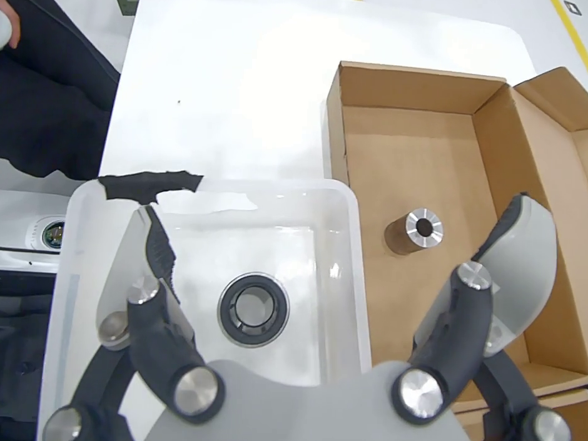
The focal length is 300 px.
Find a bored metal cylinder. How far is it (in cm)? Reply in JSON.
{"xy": [420, 229], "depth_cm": 28.8}
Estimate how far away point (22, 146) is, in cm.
41.7
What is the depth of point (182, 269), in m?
0.27
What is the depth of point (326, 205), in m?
0.26
